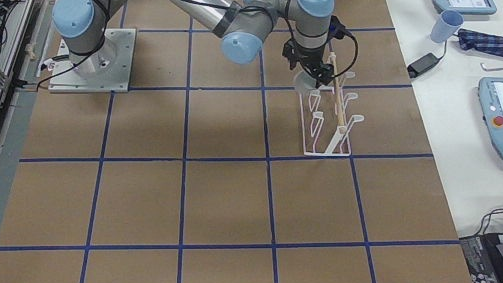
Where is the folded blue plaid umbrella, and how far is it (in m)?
(484, 42), 1.309 m
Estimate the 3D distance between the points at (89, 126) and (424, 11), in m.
1.31
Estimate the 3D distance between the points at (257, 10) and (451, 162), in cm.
82.0
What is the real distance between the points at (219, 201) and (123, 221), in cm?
25.9
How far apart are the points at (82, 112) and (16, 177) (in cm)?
25.4
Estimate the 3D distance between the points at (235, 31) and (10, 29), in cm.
193.8
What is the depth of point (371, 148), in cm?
107.1
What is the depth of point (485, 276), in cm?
91.3
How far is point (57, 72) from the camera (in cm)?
119.5
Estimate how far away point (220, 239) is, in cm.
95.4
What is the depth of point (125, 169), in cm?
105.0
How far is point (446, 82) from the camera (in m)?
1.28
